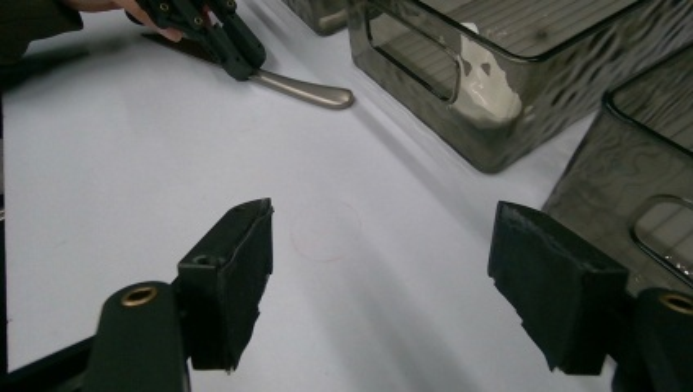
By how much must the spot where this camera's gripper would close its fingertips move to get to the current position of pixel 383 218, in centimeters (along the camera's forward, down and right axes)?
(8.4, 0.6, 1.2)

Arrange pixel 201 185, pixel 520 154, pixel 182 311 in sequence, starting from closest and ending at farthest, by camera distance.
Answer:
1. pixel 182 311
2. pixel 520 154
3. pixel 201 185

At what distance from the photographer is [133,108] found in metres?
0.28

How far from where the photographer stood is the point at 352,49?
0.869 ft

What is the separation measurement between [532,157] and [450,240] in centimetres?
7.5

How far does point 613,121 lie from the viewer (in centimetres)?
12.7

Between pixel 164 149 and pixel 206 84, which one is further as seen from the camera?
pixel 206 84

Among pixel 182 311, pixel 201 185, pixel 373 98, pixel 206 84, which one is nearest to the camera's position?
pixel 182 311

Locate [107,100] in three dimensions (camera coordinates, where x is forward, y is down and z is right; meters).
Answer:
(0.294, -0.079, -0.199)

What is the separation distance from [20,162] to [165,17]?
15.4 cm

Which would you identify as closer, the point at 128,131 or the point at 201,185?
the point at 201,185

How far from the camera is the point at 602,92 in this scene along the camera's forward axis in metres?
0.21

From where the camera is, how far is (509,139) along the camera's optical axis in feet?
0.60

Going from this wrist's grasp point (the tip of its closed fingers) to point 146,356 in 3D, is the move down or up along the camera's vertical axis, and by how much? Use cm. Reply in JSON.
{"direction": "down", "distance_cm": 1.7}

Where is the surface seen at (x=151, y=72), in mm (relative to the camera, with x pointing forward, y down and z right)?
(307, -107, -169)

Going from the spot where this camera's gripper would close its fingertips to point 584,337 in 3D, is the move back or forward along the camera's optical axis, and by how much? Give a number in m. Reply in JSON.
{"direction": "back", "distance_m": 0.045}

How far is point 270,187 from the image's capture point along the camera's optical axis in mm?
219

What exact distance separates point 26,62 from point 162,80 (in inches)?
6.42

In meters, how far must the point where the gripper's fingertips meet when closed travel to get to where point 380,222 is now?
0.08

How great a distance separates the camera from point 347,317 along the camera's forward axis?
0.17 m

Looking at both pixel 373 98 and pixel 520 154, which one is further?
pixel 373 98

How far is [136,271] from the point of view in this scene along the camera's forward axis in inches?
7.83

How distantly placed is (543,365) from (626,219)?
68 millimetres

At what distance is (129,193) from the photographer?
0.23 metres

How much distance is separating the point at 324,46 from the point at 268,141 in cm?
10.8

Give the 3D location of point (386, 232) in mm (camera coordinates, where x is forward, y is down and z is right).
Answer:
(191, 20, 22)

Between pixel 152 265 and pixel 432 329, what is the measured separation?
15.5 cm
